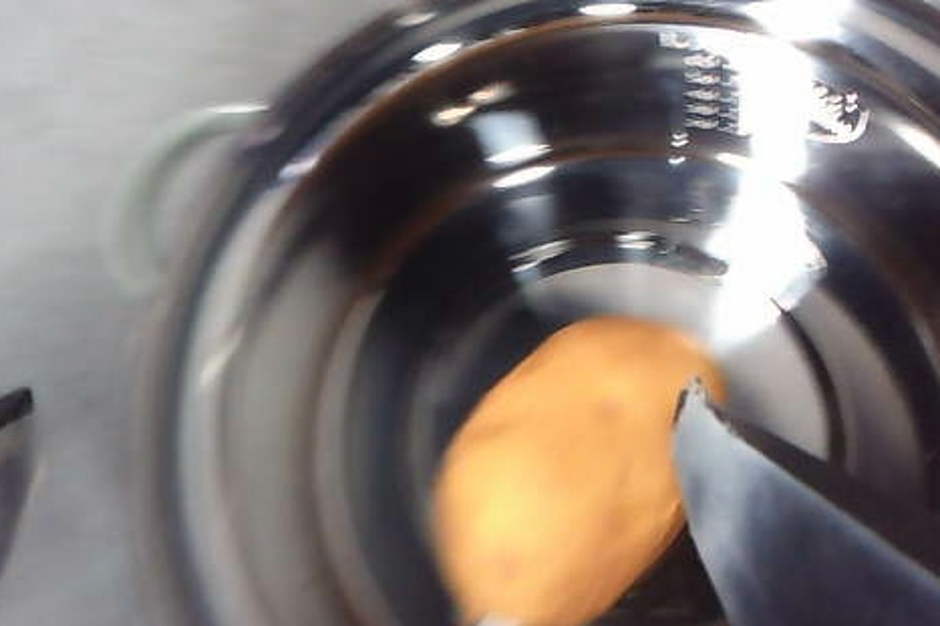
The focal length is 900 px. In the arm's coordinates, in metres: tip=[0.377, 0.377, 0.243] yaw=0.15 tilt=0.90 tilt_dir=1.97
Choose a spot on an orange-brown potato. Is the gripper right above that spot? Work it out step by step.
Orange-brown potato: at (556, 494)
Going straight down, the gripper lands at: (488, 551)
Error right in the image ~ 0.020 m
Error up in the image ~ 0.012 m
Image right, in the arm's axes = (cos(yaw), sin(yaw)) = (cos(0.15), sin(0.15)) = (0.989, 0.149)
Image up, in the arm's axes = (-sin(yaw), cos(yaw)) = (-0.149, 0.989)
Move = error right * image right + error up * image up = 0.020 * (0.989, 0.149) + 0.012 * (-0.149, 0.989) = (0.018, 0.015) m
New position = tip + move = (0.377, 0.377) + (0.018, 0.015) = (0.395, 0.392) m
Distance to move = sqrt(0.018**2 + 0.015**2) = 0.023 m
Lined up (within 0.02 m)? 0.023 >= 0.02, so no
